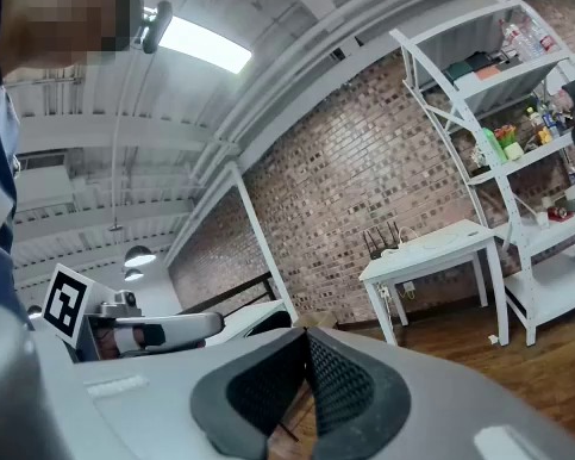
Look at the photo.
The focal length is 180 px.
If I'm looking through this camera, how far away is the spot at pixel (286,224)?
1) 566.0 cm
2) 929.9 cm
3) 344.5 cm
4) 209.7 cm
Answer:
4
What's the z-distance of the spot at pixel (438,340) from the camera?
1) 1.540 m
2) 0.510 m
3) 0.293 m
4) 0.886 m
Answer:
4
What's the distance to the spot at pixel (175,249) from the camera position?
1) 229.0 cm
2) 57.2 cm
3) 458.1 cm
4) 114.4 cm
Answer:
3
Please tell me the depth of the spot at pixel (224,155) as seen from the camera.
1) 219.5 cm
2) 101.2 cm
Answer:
1
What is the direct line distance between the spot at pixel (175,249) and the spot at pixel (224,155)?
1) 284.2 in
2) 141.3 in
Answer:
2
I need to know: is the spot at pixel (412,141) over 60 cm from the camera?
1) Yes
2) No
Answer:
1
